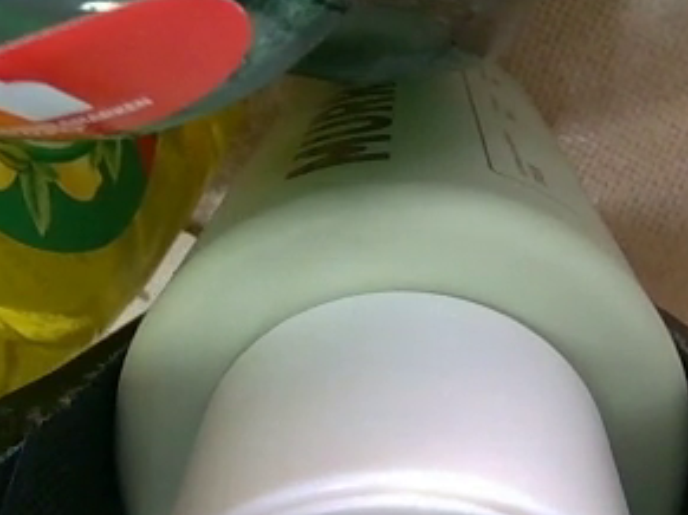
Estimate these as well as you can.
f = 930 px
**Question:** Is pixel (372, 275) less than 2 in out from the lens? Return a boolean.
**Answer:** False

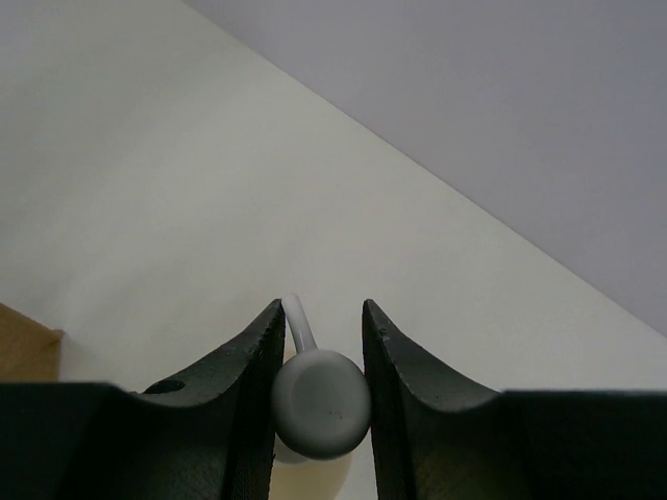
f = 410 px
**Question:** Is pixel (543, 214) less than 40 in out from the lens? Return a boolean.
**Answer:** True

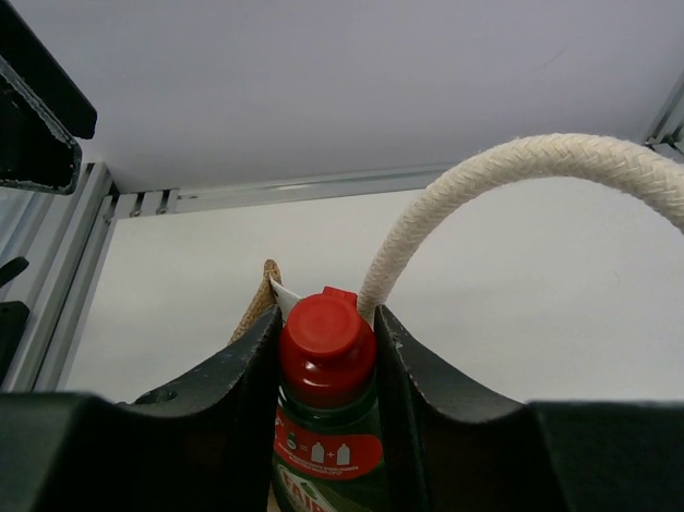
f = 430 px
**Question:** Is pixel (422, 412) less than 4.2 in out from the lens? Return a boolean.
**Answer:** True

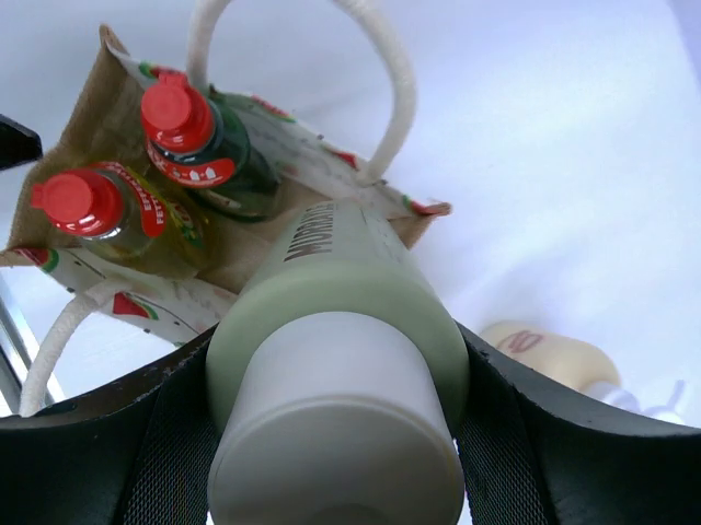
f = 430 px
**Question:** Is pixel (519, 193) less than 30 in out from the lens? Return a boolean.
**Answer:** True

